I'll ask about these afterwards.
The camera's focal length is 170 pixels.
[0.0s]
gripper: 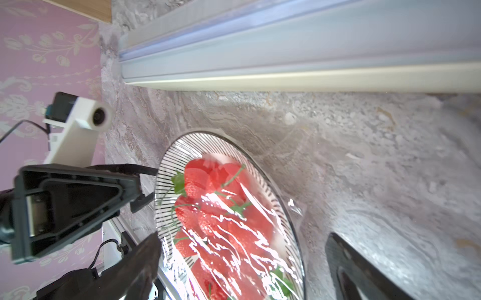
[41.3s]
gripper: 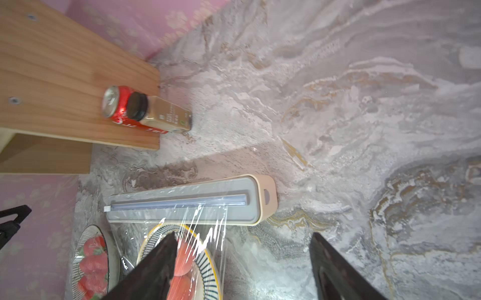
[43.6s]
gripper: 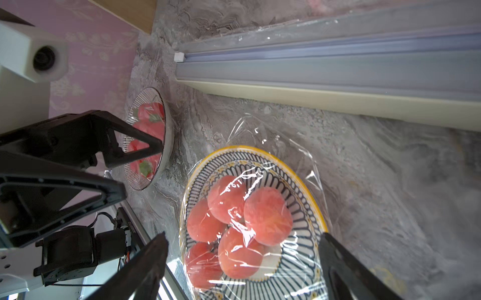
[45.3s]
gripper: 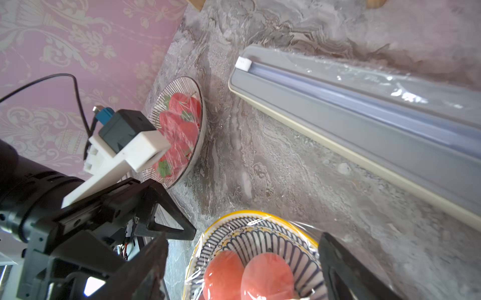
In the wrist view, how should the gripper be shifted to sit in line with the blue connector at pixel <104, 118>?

Left by 4.9 inches, up by 1.7 inches

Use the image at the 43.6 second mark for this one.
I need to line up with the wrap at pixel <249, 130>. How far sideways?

Right by 0.4 inches

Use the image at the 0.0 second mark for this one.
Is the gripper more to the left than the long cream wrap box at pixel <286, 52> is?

Yes

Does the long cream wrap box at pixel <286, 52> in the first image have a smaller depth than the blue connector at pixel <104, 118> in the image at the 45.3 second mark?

Yes

